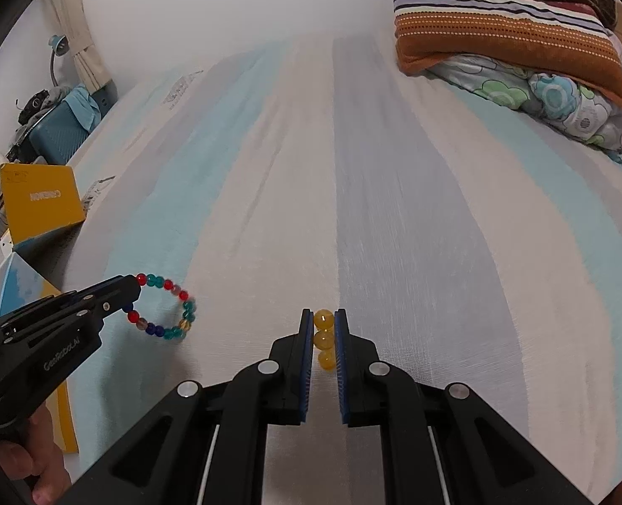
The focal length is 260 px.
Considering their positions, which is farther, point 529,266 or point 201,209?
point 201,209

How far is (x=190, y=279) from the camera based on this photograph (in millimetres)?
235

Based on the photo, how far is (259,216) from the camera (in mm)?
274

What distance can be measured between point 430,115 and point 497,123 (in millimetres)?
156

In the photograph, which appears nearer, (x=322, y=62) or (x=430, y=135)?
(x=430, y=135)

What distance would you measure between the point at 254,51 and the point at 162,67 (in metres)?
0.454

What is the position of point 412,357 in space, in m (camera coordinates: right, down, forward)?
(0.074, 0.077, 0.168)

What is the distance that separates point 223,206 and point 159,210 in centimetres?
11.0

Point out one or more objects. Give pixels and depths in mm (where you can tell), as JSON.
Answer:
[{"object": "yellow bead bracelet", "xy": [325, 338]}, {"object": "striped bedsheet", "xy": [404, 216], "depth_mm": 247}, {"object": "teal bag", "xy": [61, 128]}]

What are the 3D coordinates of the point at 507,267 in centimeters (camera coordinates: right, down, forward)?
(18.7, 1.4, 19.5)

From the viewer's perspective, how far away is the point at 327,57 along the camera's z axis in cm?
61.8

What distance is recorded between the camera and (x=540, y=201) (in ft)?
0.775

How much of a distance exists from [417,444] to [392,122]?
0.435 metres

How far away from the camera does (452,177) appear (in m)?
0.277

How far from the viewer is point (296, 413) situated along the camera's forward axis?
0.200ft

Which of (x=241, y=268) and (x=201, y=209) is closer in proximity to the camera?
(x=241, y=268)

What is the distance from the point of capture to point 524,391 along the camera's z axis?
13.0 cm

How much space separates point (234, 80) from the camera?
24.37 inches
